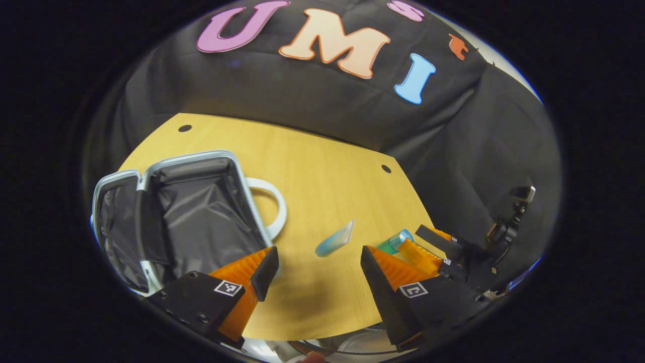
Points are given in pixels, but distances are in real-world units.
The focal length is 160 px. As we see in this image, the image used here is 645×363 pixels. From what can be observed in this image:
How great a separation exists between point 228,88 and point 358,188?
1.980 ft

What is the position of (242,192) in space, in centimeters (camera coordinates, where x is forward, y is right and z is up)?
(27.6, -15.1, -1.6)

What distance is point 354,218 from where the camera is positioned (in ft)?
1.319

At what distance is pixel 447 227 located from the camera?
679 millimetres

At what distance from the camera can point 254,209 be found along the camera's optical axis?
0.796ft

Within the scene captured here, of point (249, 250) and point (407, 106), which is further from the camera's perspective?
point (407, 106)

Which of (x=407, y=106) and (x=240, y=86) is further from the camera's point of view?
(x=407, y=106)

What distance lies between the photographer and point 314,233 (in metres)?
0.331

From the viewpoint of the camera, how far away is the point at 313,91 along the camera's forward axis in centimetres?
46.9

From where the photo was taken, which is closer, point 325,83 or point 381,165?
point 325,83

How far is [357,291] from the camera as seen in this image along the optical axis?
0.259 m

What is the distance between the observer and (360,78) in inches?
17.16

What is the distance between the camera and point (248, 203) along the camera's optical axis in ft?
0.835

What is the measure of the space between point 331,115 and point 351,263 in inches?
21.88

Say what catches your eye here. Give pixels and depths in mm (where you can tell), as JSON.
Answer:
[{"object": "pale blue suitcase", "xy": [154, 169]}, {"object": "wooden table", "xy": [322, 166], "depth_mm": 509}, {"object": "blue-green tube", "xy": [335, 240], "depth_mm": 251}]

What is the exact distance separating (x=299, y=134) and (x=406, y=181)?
20.78 inches

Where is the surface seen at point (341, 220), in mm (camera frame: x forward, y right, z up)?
(383, 46, -97)

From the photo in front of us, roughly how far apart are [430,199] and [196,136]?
1.060 m
